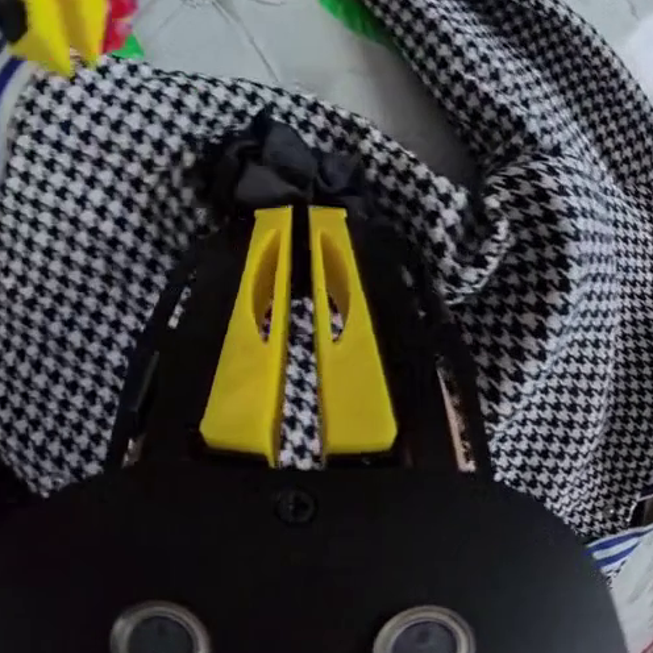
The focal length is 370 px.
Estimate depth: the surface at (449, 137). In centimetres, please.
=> roughly 21 centimetres
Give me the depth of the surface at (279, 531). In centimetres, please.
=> roughly 5 centimetres
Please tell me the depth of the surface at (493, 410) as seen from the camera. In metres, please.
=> roughly 0.18 metres
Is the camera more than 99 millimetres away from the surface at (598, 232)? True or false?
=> true
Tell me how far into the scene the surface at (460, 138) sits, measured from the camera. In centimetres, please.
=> roughly 21 centimetres
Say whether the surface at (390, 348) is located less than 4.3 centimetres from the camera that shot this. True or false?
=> false
